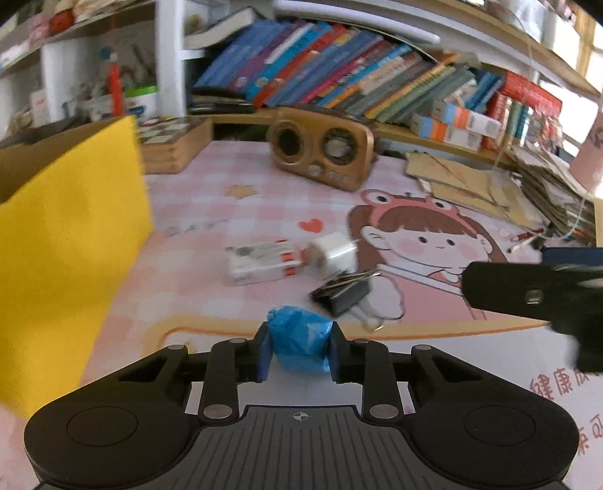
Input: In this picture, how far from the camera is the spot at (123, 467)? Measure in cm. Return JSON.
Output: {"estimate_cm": 3.4}
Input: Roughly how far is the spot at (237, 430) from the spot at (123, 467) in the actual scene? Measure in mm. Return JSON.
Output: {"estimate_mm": 27}
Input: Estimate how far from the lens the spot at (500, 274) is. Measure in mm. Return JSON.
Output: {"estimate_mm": 84}
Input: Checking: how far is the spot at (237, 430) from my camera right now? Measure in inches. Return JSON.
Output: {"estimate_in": 2.0}
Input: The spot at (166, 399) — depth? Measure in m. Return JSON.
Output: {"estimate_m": 0.059}
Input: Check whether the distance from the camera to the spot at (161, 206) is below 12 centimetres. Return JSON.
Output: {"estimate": false}
